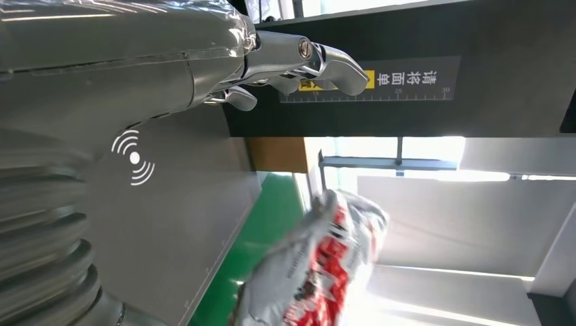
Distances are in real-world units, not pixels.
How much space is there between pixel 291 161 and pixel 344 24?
27.4 cm

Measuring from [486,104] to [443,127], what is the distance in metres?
0.048

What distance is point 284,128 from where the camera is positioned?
0.422m

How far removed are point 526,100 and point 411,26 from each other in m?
0.142

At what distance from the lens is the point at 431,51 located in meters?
0.302

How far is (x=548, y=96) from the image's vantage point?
0.960 feet

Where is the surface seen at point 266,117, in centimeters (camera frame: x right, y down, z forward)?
(-3.3, -6.9, 41.9)

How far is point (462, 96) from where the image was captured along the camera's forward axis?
0.318 metres

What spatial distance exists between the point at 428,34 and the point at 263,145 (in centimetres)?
32.1

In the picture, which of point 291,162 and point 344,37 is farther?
point 291,162

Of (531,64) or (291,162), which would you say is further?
(291,162)

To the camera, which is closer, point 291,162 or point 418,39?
point 418,39

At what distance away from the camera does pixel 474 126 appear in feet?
1.085

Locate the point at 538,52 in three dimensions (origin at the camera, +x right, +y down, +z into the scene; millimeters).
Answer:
(239, -108, 277)

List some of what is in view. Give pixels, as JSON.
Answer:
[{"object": "package", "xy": [319, 272]}]

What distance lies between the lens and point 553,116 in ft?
0.984

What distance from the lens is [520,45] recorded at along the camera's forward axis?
278 mm

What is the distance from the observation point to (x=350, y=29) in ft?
1.036
